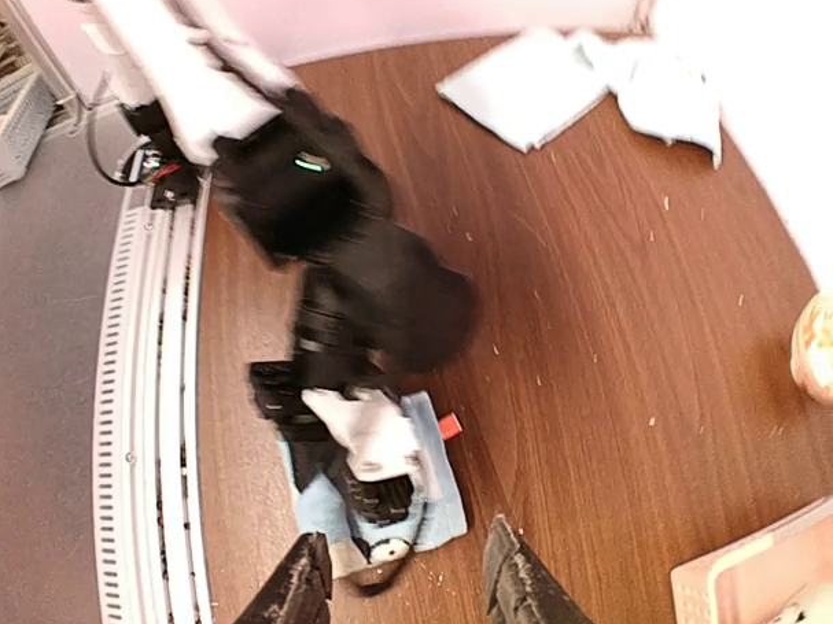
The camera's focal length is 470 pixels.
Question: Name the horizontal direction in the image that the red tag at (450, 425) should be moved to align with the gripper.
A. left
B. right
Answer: A. left

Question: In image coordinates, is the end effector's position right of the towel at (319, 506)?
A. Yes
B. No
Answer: A. Yes

